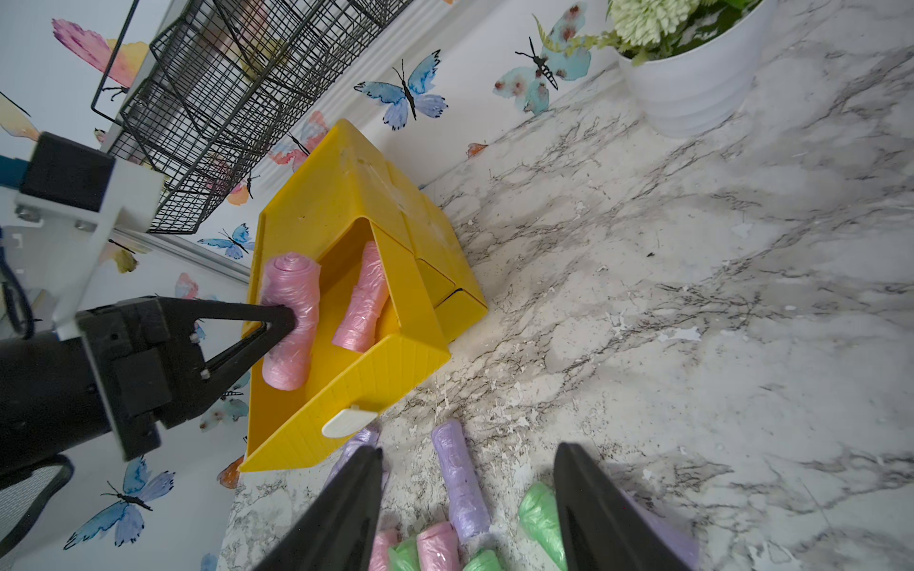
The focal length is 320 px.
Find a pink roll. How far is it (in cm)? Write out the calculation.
Position in the image: (290, 272)
Edges: (284, 389), (293, 253)
Size in pixels = √((293 - 284)² + (389 - 253)²) = 136 px
True size ≈ 10.6 cm
Distance from the camera = focal length × true size / size in pixels = 320 × 10.6 / 136 = 24.9 cm
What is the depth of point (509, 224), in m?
0.483
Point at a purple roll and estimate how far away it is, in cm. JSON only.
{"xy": [471, 520], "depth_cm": 31.6}
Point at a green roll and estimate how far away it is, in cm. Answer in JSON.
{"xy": [538, 512], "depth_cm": 28.3}
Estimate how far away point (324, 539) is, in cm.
6.9
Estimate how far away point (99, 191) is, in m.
0.158
